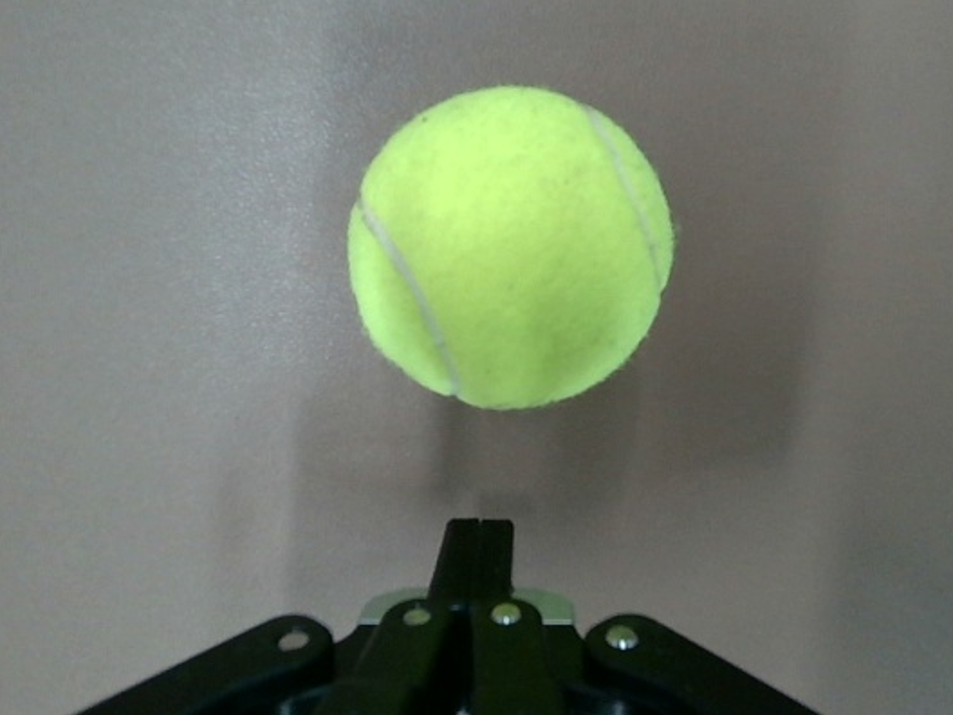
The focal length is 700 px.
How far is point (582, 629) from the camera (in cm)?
18.3
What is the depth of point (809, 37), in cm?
17.2
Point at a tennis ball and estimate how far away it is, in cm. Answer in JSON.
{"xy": [509, 228], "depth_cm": 11.9}
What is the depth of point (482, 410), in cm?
17.3
